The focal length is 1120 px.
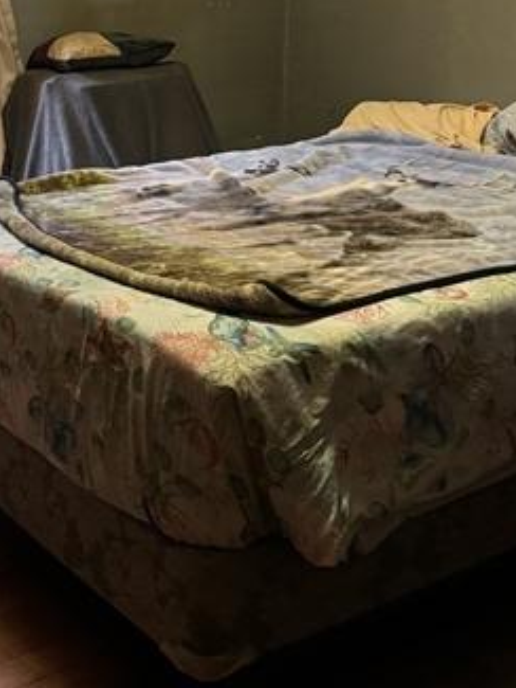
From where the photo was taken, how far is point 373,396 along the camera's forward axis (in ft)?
6.59

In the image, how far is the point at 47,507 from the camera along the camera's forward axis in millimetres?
2383

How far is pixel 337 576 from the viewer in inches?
84.6

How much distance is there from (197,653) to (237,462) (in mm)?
377

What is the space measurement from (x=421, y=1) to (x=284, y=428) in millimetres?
2615

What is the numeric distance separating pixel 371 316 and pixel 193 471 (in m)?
0.44

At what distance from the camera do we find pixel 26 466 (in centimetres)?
243

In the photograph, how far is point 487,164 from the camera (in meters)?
3.22

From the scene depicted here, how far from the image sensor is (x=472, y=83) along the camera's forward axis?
3.95 metres

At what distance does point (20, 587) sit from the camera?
2556 mm

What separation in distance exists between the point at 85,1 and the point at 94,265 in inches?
84.3

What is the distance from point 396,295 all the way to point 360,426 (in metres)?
0.30

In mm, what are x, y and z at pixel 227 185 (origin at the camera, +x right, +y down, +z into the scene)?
(-82, -428, 3001)

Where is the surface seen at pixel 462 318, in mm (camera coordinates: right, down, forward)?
(375, -53, 2143)

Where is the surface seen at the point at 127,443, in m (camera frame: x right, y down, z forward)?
(-0.23, 0.17, 2.01)

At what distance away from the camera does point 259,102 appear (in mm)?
4667

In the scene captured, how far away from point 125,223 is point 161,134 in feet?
4.56

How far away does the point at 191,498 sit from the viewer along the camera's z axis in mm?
1923
